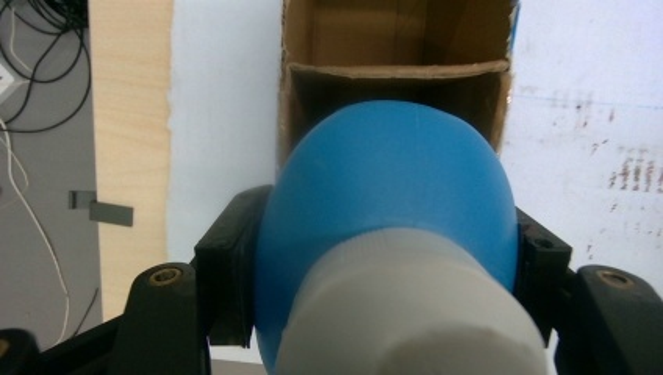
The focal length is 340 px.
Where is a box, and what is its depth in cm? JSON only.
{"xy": [418, 50], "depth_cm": 29.1}
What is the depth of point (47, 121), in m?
1.01
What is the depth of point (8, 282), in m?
1.11
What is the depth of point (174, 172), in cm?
33.1
